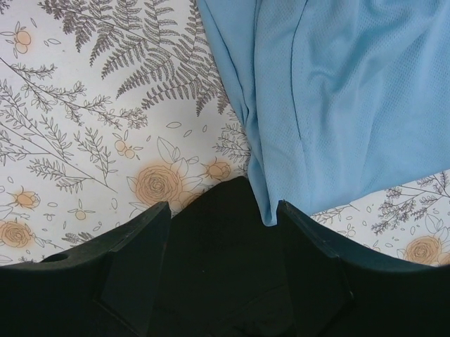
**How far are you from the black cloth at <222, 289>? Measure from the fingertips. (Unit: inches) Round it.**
About 6 in.

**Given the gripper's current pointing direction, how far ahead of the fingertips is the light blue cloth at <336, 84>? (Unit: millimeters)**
About 97 mm.

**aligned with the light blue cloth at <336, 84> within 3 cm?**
No.

